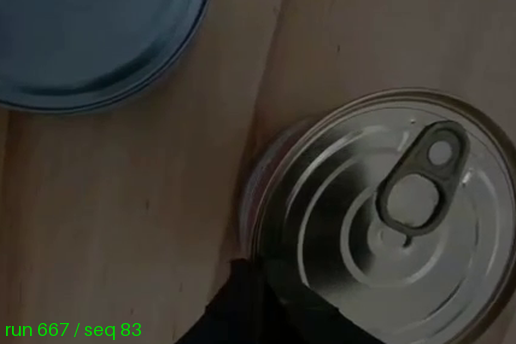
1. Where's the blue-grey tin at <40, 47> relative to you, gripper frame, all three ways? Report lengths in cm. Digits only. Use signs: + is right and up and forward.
(-5.5, +6.1, +0.2)
